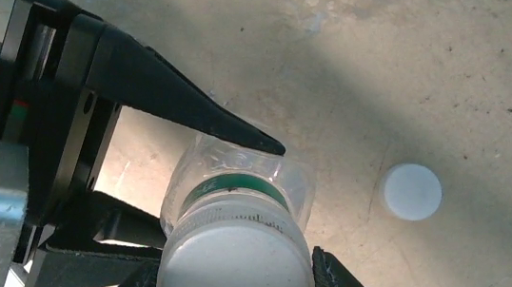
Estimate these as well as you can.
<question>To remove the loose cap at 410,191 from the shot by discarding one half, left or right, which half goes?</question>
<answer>right</answer>
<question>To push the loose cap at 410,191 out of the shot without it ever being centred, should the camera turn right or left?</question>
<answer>left</answer>
